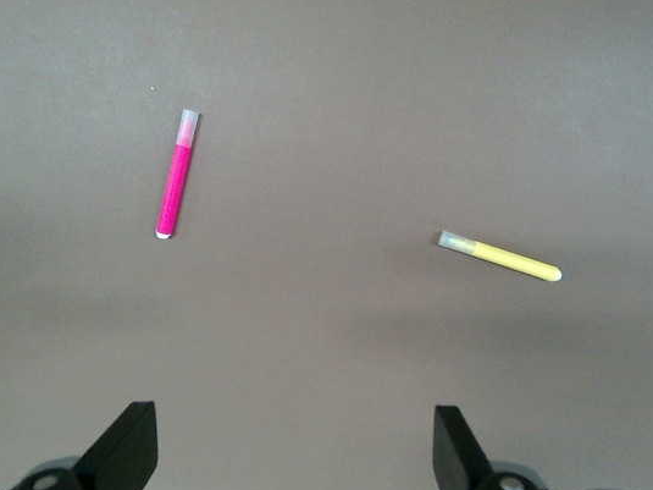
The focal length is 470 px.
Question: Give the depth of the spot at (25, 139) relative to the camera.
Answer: about 48.2 centimeters

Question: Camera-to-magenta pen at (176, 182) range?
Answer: about 47.9 centimeters

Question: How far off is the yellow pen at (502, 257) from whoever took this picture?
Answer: about 48.8 centimeters

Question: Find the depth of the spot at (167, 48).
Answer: about 46.1 centimeters

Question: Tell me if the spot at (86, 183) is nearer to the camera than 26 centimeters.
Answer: nope

